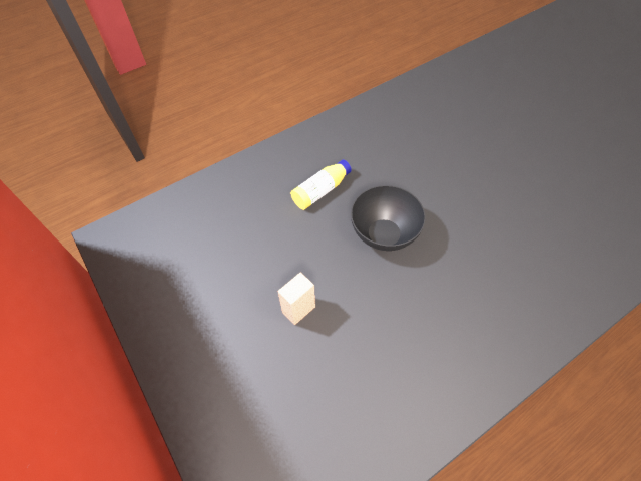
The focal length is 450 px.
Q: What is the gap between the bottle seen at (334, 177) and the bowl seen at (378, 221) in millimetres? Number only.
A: 73
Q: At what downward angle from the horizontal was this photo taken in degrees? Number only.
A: 58
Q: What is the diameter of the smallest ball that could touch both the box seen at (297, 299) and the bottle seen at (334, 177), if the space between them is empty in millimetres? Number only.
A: 171
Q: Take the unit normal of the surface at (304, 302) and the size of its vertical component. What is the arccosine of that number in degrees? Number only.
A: 90
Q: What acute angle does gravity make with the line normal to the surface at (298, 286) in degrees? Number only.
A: 0
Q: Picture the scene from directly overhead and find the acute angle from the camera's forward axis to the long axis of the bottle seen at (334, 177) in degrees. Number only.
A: 49
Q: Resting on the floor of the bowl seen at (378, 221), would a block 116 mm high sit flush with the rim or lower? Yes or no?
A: No.
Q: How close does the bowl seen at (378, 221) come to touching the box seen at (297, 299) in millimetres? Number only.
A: 128
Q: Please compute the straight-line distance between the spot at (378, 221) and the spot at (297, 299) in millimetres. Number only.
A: 252
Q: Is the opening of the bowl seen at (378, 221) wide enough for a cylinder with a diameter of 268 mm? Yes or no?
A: No.
